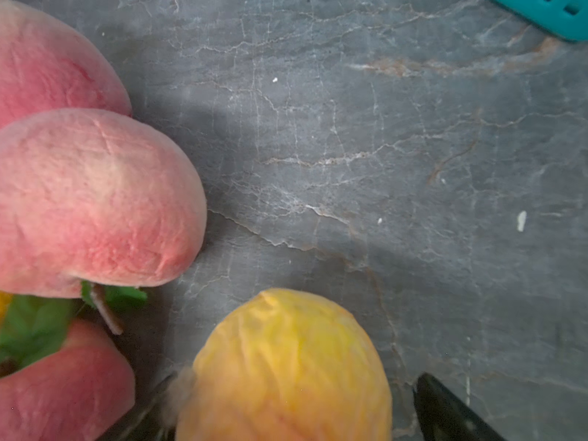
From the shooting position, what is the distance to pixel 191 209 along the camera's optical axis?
0.093 metres

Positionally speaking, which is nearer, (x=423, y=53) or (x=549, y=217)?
(x=549, y=217)

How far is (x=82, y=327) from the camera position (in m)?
0.111

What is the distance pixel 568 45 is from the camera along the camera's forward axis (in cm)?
11.7

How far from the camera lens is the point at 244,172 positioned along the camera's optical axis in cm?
14.2

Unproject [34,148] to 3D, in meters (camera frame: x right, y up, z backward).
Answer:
(-0.078, 0.020, -0.076)

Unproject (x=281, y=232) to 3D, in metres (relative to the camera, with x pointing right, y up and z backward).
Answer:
(-0.007, -0.006, -0.132)

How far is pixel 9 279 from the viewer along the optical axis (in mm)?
80

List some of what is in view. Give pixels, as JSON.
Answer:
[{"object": "duller orange-yellow peach", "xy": [286, 366]}]

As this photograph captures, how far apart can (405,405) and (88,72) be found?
8.26 inches

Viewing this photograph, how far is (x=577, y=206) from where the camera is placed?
107mm

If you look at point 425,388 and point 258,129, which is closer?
point 425,388

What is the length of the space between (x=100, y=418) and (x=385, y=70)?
193mm

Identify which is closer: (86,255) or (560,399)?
(86,255)

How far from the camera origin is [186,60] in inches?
6.38

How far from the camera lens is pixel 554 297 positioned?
0.104m

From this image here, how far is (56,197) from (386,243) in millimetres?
126

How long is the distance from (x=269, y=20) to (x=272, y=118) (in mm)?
63
